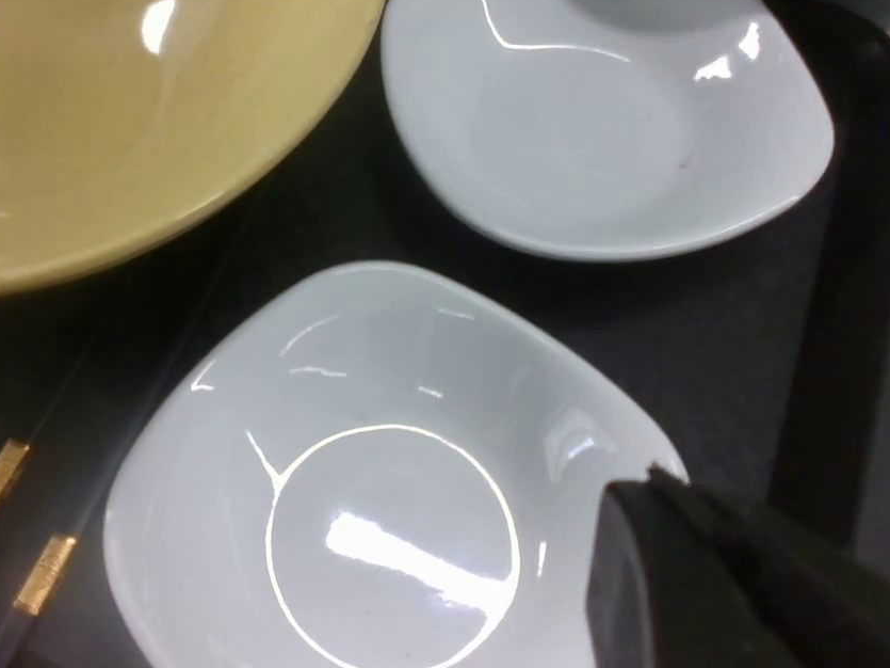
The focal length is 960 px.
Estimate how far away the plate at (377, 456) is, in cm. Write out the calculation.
True span: about 13.9 cm
Opposite edges: (123, 465), (681, 465)
Span in the image = 681 - 123 = 558 px
Depth = focal length * true span / span in the image = 960 * 13.9 / 558 = 23.9 cm
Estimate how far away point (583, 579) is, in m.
0.24
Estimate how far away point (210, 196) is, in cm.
21.0
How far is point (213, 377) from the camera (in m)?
0.25
